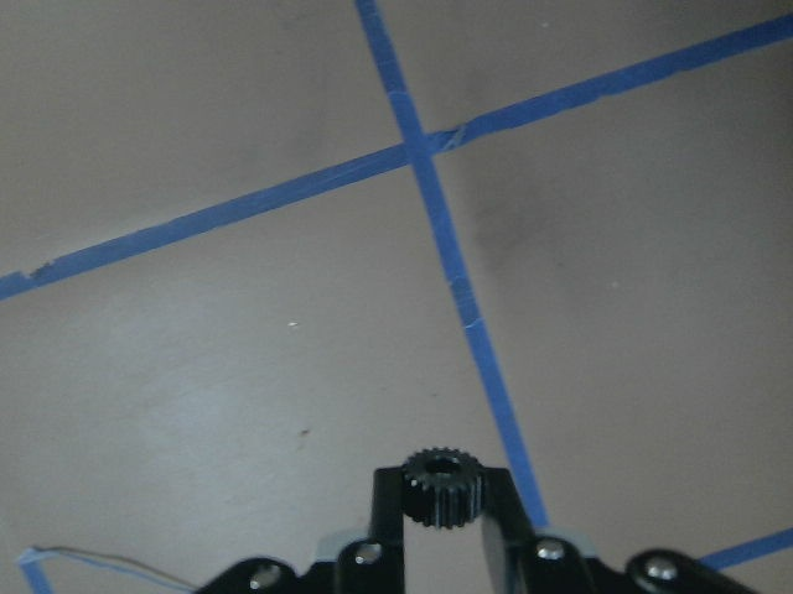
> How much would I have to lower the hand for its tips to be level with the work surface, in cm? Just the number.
11.7
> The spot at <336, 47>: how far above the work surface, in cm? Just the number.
0.0
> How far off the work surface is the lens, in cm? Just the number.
26.7
